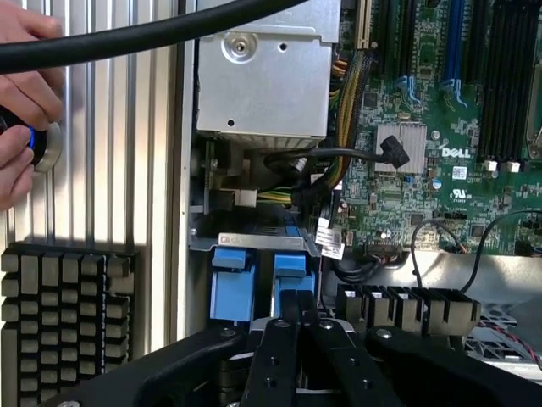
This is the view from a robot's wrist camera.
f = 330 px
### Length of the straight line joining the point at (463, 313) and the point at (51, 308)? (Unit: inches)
14.0 inches

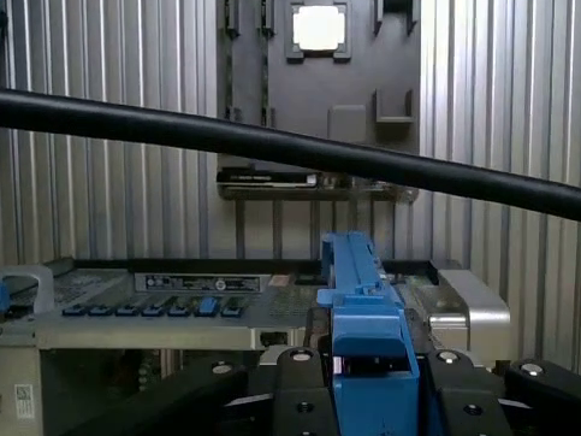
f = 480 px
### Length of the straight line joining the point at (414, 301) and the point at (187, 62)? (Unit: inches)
12.9 inches

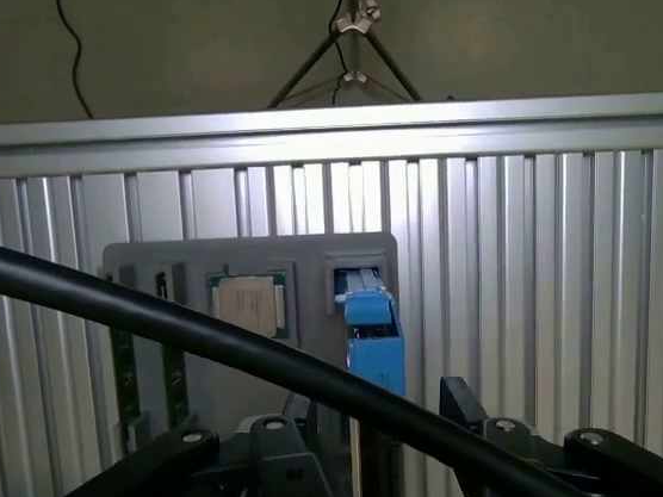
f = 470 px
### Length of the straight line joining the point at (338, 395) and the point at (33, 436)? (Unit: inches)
14.8 inches

